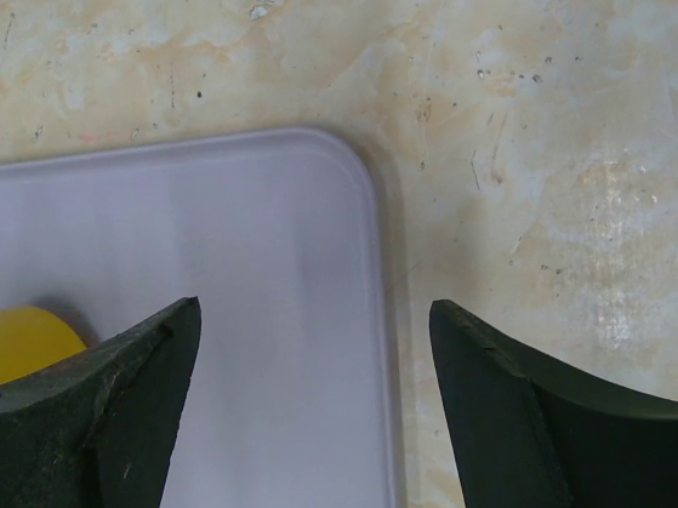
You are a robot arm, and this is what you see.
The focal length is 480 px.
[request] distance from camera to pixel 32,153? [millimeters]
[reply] 250
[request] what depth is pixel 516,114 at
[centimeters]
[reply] 18.6
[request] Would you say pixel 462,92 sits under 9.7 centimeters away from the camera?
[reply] no
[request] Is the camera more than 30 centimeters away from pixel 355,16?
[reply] no
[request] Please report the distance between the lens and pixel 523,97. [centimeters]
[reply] 18.4
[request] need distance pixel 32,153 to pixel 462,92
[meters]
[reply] 0.224
